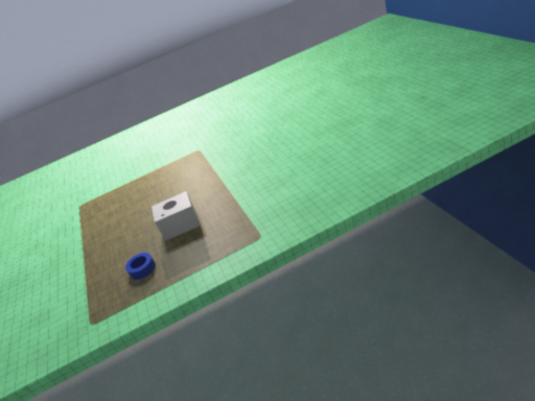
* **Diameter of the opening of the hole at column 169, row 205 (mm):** 30mm
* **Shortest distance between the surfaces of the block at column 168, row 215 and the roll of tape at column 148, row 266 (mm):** 51mm
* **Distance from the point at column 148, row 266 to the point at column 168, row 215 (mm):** 106mm
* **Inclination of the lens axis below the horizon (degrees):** 34°
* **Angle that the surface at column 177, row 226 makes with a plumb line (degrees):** 0°
